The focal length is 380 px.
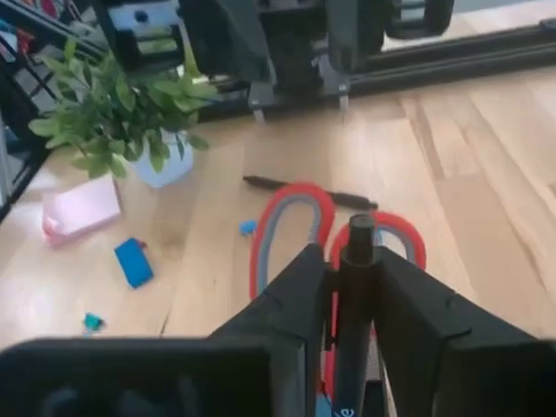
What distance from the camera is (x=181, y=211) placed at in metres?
0.397

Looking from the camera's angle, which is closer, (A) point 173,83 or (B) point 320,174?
(A) point 173,83

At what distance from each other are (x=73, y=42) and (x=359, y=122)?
0.992 feet

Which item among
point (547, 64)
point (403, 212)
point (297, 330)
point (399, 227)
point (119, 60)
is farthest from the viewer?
point (547, 64)

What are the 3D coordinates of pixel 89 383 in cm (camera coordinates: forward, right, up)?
(3.8, -1.8, -1.7)

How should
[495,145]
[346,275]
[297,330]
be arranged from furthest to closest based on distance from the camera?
[495,145]
[346,275]
[297,330]

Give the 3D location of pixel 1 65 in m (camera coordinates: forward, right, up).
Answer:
(0.480, -0.330, 0.172)

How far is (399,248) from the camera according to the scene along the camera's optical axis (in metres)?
0.152

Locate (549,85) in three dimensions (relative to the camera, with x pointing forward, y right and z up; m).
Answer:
(0.400, 0.309, 0.141)

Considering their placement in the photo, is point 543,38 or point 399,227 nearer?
point 399,227

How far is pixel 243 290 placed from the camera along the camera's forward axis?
1.023 ft

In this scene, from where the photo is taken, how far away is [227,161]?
43.8 centimetres

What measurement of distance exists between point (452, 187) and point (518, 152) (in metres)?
0.080

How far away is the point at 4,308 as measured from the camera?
359mm

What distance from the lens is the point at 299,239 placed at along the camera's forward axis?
1.102 feet

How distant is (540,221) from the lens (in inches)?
11.29

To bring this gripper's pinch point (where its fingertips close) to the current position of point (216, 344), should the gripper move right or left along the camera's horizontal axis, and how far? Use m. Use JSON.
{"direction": "left", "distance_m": 0.026}

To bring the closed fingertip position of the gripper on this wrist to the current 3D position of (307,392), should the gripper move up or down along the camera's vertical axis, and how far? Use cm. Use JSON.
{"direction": "down", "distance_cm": 1.7}

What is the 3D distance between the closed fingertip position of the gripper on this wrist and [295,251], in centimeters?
22.1

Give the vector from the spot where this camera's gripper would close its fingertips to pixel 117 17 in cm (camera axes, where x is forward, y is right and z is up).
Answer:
(8.1, -9.8, 11.1)

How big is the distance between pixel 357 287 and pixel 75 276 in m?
0.346

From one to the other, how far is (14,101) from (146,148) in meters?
0.258

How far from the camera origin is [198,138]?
38.4 cm

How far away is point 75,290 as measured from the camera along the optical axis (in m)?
0.354

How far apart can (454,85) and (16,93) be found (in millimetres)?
544

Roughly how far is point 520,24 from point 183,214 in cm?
50.8

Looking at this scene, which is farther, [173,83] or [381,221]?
[173,83]
